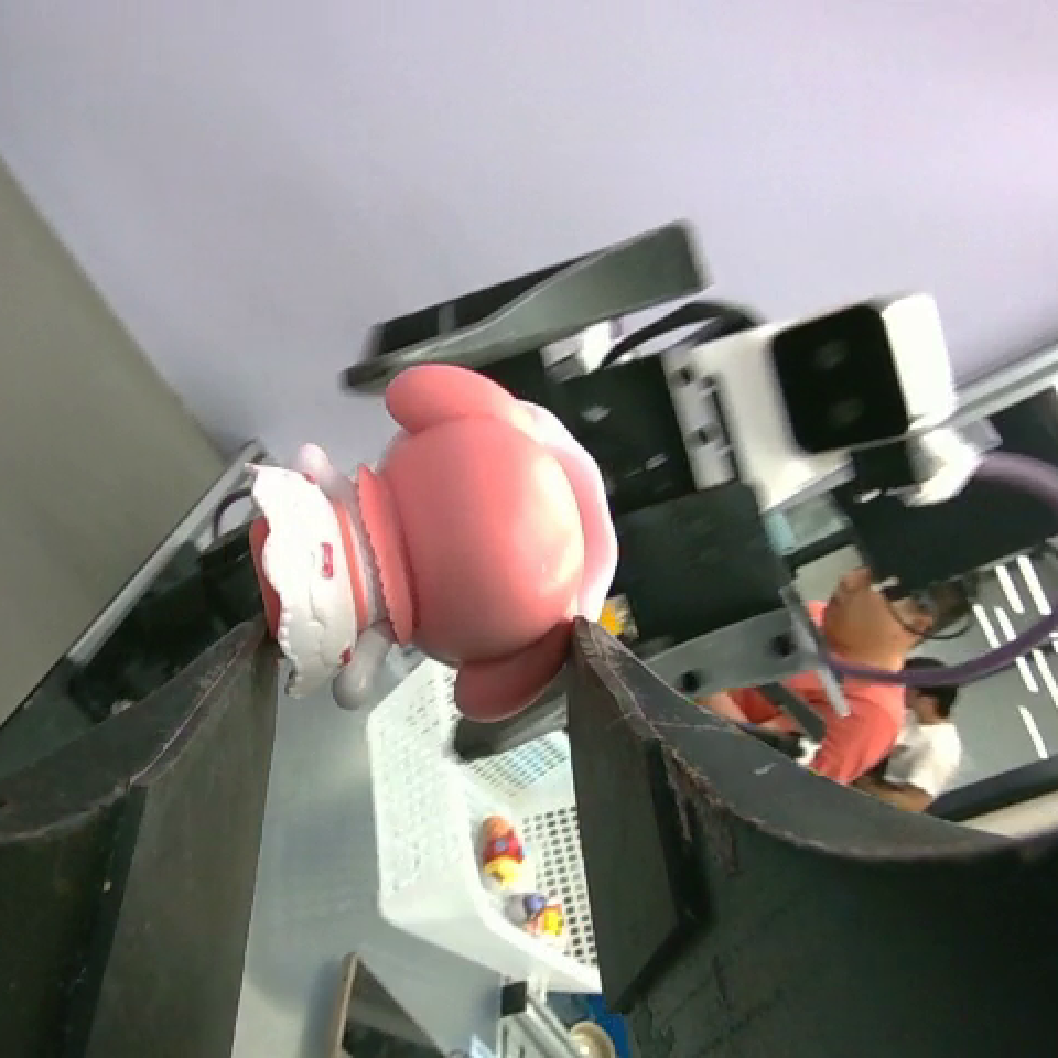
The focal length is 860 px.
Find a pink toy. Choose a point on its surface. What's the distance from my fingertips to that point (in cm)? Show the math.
Where the fingertips would meet: pixel (420, 641), depth: about 14.9 cm
Pink toy: pixel (463, 549), depth: about 13.3 cm
Forward = object depth - fingertip depth = 13.3 - 14.9 = -1.6 cm
Right of the fingertips: about 0.7 cm
Down from the fingertips: about -1.6 cm
Distance = sqrt(forward^2 + right^2 + down^2) = sqrt((-1.6)^2 + 0.7^2 + (-1.6)^2) = 2.4 cm
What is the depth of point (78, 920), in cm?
6.6
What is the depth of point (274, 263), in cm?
77.3
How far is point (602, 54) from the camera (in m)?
0.668
